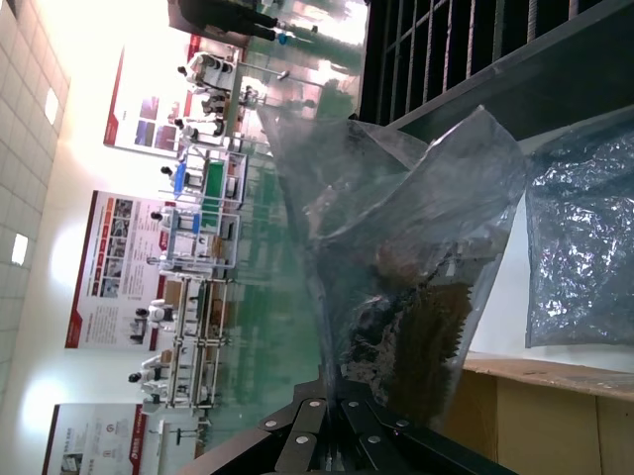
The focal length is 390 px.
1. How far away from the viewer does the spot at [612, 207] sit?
Approx. 14.4 inches.
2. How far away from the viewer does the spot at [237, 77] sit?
Approx. 174.0 inches.
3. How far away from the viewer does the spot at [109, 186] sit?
Approx. 239.9 inches.
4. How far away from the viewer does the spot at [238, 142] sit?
Approx. 247.8 inches.
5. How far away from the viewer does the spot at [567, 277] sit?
Approx. 15.7 inches.
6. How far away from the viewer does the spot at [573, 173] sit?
Approx. 16.0 inches.
